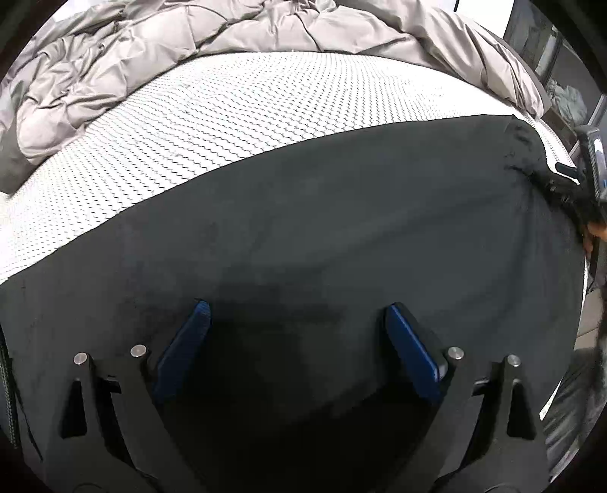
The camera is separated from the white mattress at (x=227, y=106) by 8.9 inches.
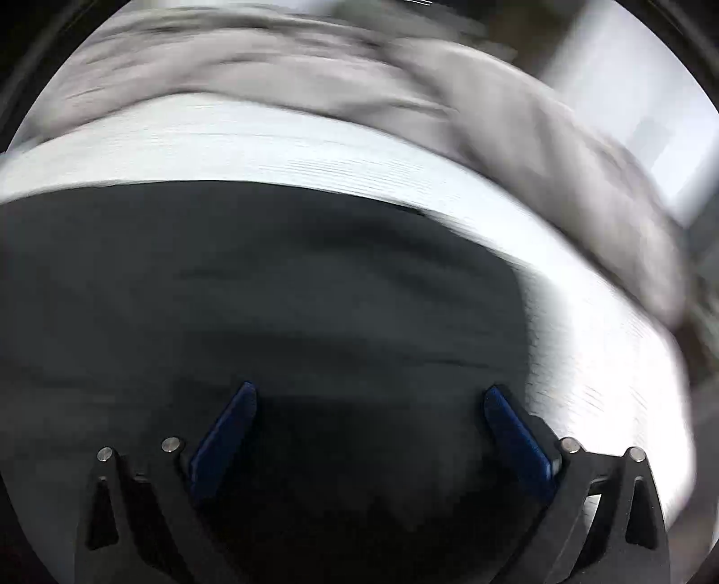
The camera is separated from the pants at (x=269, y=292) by 6.3 inches.
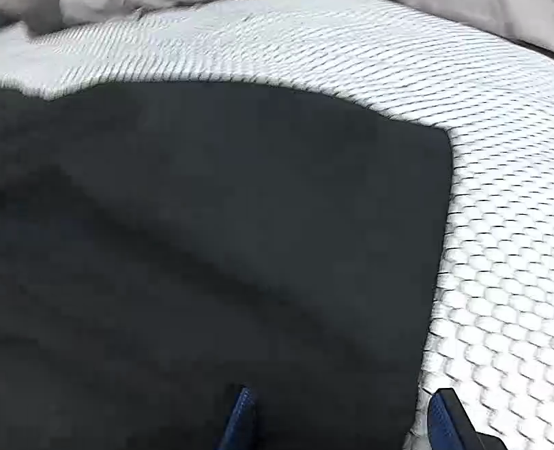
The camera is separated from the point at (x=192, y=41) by 17.1 inches.
